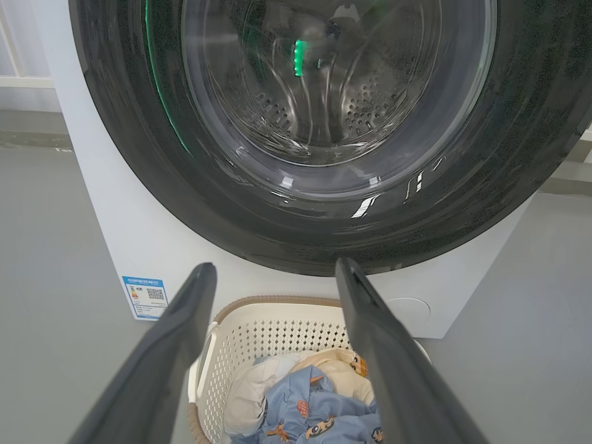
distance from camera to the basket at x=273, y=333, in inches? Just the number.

19.9

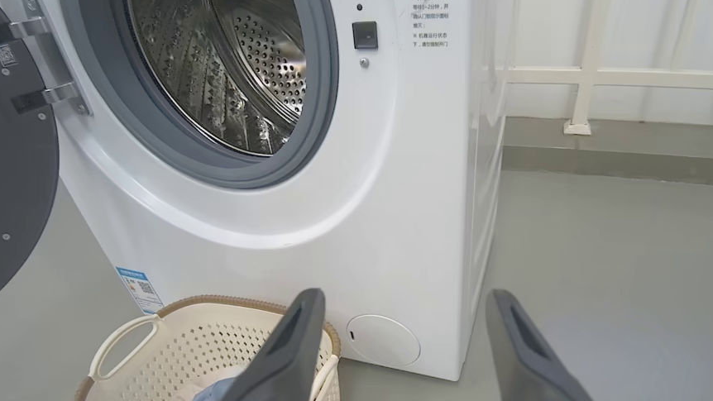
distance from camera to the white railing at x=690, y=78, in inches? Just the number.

37.1

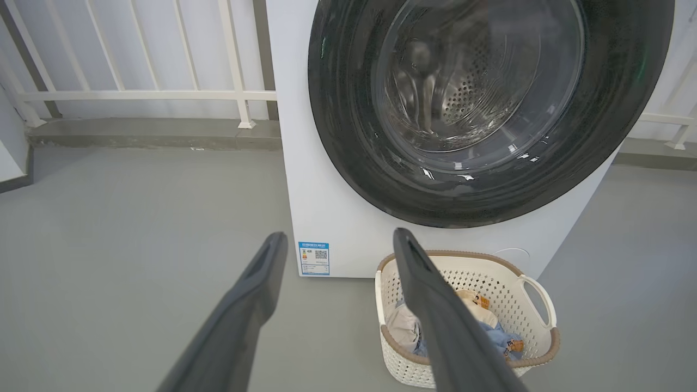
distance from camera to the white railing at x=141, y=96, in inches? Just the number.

47.2

